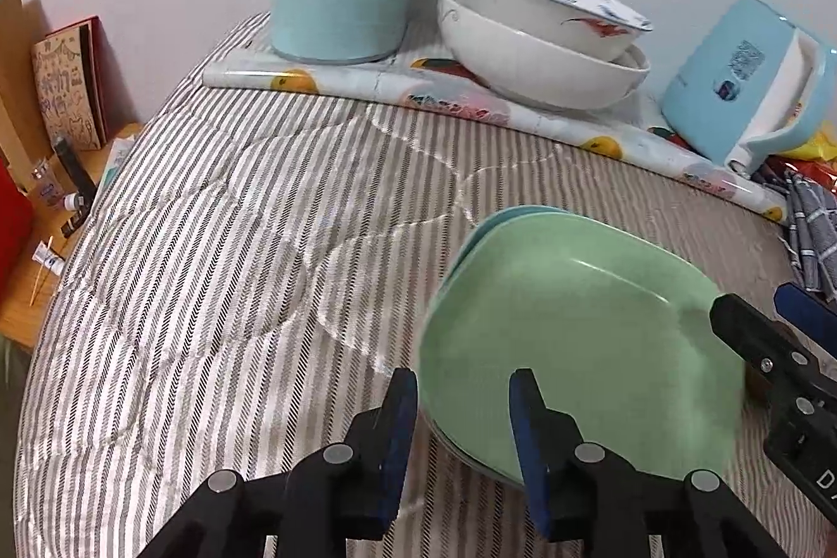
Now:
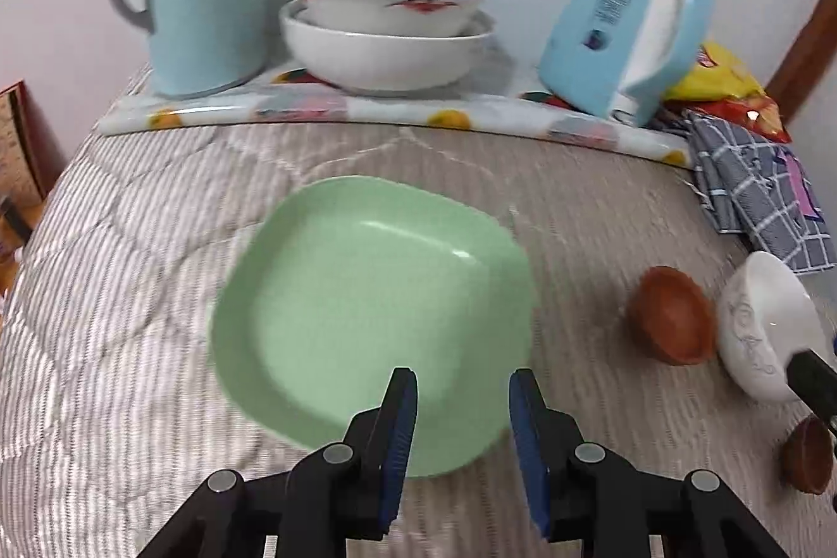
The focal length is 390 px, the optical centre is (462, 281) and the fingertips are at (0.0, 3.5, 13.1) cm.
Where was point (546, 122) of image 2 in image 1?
[684, 164]
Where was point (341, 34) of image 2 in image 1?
[518, 34]
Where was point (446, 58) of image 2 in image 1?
[609, 84]
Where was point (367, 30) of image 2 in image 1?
[543, 37]
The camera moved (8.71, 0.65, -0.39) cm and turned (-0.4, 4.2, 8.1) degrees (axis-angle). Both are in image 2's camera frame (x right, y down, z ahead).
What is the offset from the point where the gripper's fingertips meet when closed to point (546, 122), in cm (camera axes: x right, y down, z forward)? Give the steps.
In image 1: (684, 164)
Lens distortion: too large to triangulate
Depth by eye ≈ 31.8 cm
Right of the camera ≈ 7.4 cm
Down from the camera ≈ -14.0 cm
From the fingertips = (right, down, depth) - fingertips = (7.4, -14.0, 31.8) - (0.0, 3.5, 13.1) = (7.4, -17.5, 18.7) cm
Between the fingers? no
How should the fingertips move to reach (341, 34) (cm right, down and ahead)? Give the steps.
In image 1: (518, 34)
Lens distortion: too large to triangulate
Depth by eye ≈ 22.3 cm
Right of the camera ≈ -8.4 cm
Down from the camera ≈ -17.2 cm
From the fingertips = (right, down, depth) - fingertips = (-8.4, -17.2, 22.3) - (0.0, 3.5, 13.1) = (-8.4, -20.7, 9.2) cm
Between the fingers? no
